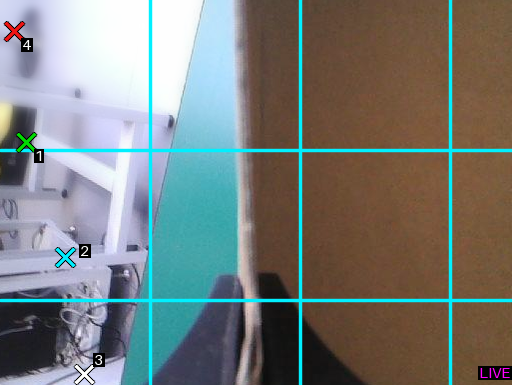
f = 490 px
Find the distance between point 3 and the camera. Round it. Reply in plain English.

I'd say 1.7 m.

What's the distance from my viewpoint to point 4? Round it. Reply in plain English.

About 3.6 m.

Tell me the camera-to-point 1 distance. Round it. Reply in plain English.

I'd estimate 3.1 m.

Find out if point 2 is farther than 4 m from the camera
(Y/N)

N

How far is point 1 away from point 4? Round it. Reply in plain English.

About 1.1 m.

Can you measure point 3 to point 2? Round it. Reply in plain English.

They're about 0.4 m apart.

